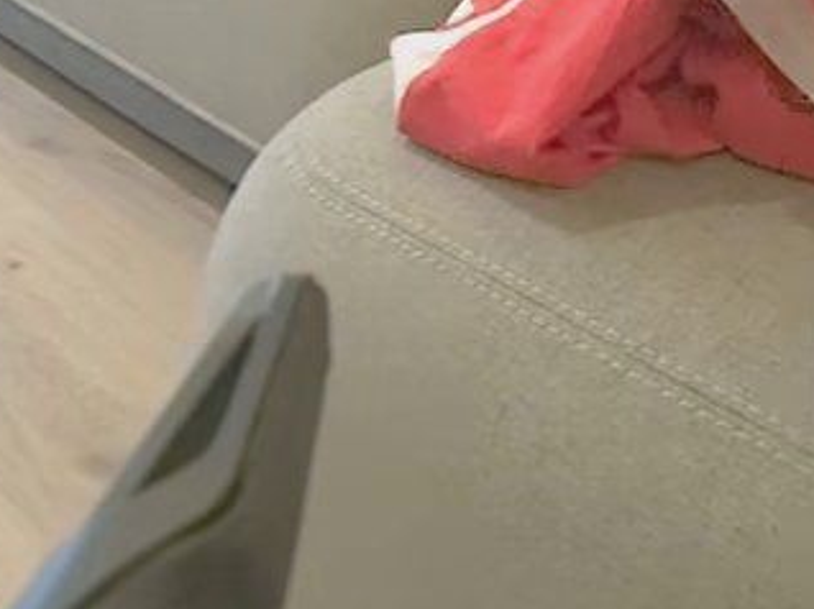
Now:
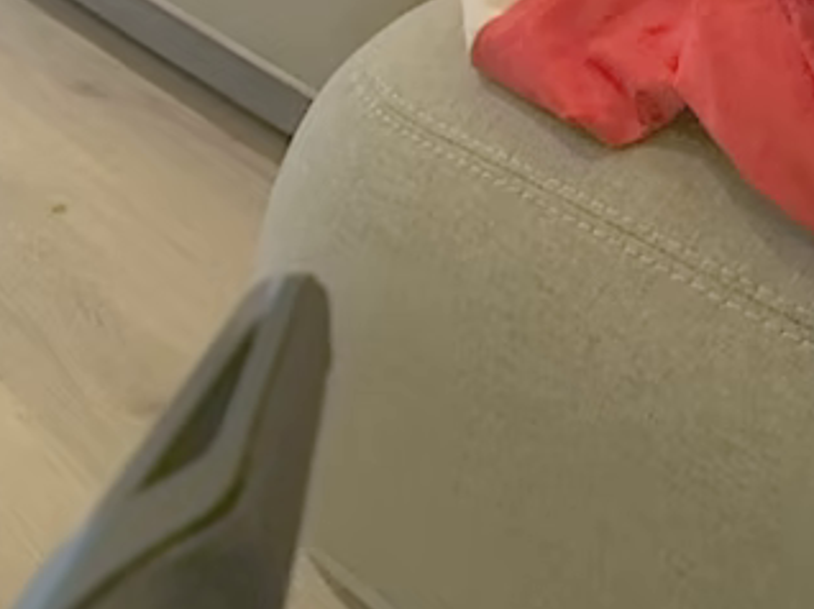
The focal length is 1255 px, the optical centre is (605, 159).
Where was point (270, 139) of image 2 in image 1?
[217, 198]
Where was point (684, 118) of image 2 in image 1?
[606, 186]
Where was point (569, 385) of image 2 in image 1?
[481, 450]
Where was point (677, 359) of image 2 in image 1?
[580, 426]
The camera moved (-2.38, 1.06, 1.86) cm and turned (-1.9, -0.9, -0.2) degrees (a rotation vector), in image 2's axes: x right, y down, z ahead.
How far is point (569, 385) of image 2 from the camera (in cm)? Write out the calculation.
Same point in image 1: (481, 450)
Lens distortion: small
Corrected for the turn = (481, 450) rotated by (1.9, 0.9, 0.2) degrees = (501, 406)
Shift in x = 501 - 569 = -68 px
Pixels from centre = 501 - 605 = -104 px
Depth = (focal length * move right - pixels from centre * move ahead) / shift = (1255 * (-2.38) - (-104) * 1.86) / (-68) = (-2986.9 - (-193.44)) / (-68) = -2793.46 / (-68) = 41.1 cm
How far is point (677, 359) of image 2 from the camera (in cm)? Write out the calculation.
Same point in image 1: (580, 426)
Lens distortion: small
Corrected for the turn = (580, 426) rotated by (1.9, 0.9, 0.2) degrees = (599, 383)
Shift in x = 599 - 677 = -78 px
Pixels from centre = 599 - 605 = -6 px
Depth = (focal length * move right - pixels from centre * move ahead) / shift = (1255 * (-2.38) - (-6) * 1.86) / (-78) = (-2986.9 - (-11.16)) / (-78) = -2975.74 / (-78) = 38.2 cm
